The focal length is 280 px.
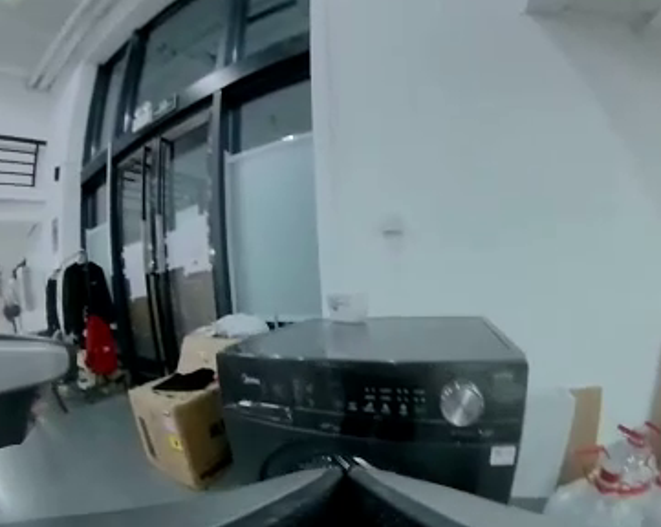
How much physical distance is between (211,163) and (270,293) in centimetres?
110.5

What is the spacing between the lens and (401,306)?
4.174 feet

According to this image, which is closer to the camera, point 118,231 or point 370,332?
point 370,332

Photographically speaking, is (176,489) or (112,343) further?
(112,343)

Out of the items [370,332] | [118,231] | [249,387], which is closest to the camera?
[249,387]

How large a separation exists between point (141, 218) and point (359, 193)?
218.6cm

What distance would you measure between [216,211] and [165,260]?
77.1cm

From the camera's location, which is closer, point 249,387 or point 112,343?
point 249,387

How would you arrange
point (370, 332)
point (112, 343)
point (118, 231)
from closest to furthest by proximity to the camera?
point (370, 332) → point (112, 343) → point (118, 231)

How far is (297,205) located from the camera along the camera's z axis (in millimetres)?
1905

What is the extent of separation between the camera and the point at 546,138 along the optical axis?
3.418ft

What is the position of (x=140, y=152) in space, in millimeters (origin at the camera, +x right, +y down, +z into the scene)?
(-1878, -1183, 2526)

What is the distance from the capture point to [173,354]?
230.3cm

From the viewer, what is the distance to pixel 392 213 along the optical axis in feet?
4.29

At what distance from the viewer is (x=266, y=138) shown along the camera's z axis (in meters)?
2.06

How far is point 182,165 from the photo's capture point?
2.32 m

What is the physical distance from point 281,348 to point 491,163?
1.19 metres

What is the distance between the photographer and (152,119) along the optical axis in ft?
7.75

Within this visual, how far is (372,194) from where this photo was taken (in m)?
1.35

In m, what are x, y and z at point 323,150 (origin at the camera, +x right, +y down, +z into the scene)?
(-0.042, -0.587, 1.450)

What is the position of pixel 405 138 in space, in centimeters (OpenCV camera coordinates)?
(34.3, -60.9, 129.0)

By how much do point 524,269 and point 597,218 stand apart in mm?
430

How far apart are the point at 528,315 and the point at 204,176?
239.6 cm
